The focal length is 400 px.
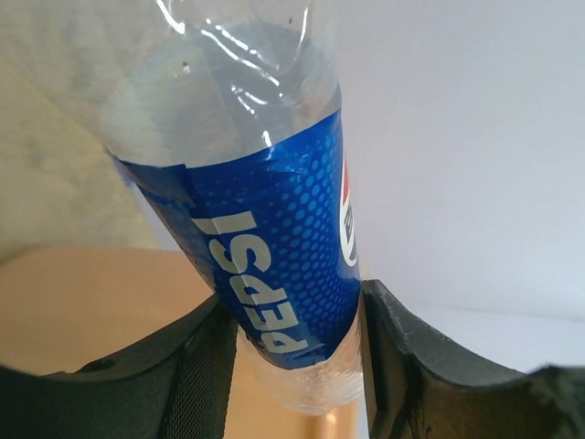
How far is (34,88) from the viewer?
0.298 metres

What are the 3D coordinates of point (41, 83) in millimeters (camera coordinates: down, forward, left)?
(-93, 283, 171)

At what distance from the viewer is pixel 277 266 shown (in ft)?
0.310

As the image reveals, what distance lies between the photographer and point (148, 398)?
65mm

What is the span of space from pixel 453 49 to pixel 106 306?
0.335 m

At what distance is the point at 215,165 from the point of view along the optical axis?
76 millimetres

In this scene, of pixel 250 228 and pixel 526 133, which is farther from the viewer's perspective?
pixel 526 133

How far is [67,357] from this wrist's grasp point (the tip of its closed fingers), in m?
0.163

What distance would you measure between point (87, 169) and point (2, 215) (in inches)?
4.04

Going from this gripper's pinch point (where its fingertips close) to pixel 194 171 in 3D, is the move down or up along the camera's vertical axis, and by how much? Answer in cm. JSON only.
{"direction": "up", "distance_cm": 3.4}

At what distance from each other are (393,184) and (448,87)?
139 mm

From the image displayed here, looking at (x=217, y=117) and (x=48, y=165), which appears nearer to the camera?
(x=217, y=117)

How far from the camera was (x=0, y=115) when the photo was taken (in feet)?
0.886

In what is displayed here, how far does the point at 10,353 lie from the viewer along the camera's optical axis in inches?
9.13

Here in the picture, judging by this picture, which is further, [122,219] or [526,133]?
[122,219]

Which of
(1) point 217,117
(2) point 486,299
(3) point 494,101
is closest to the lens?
(1) point 217,117

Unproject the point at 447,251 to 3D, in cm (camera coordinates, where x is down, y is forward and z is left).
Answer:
(4.6, 55.9, -22.7)

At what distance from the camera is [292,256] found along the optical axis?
0.307ft

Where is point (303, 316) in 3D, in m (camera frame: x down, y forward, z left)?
(0.027, 0.108, -0.003)

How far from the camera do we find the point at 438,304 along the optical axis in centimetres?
67.0

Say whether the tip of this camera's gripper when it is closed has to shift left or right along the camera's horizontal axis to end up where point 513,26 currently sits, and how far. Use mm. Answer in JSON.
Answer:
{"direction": "right", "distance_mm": 175}

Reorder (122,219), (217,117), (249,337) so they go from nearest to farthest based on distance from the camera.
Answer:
1. (217,117)
2. (249,337)
3. (122,219)

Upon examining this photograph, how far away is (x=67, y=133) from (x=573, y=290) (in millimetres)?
688

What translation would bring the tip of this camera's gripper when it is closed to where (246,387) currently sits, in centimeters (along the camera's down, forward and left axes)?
(6.7, 6.9, 3.0)

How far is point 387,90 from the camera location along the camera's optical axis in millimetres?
377

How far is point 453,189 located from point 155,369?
1.482ft
